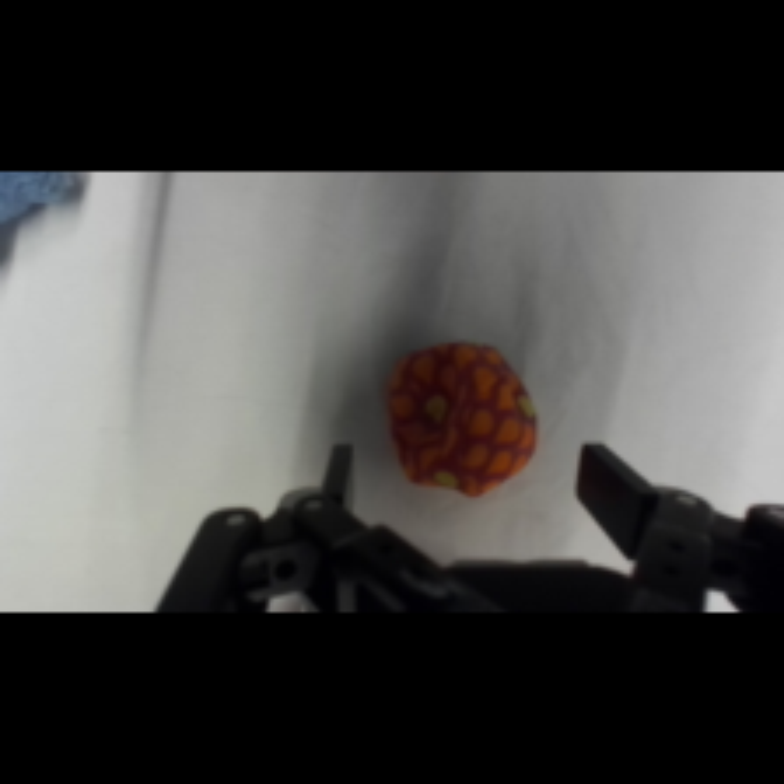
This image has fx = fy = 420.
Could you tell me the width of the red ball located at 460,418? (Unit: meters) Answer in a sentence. Measured across, the red ball located at 460,418 comes to 0.060m.
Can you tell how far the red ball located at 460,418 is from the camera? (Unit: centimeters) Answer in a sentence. Looking through the camera, the red ball located at 460,418 is about 16.4cm away.
